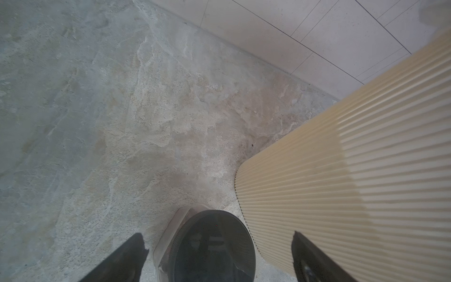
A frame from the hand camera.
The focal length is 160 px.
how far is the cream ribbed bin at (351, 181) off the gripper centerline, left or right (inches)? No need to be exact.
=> 4 in right
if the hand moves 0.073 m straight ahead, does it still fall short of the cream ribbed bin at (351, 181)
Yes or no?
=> no
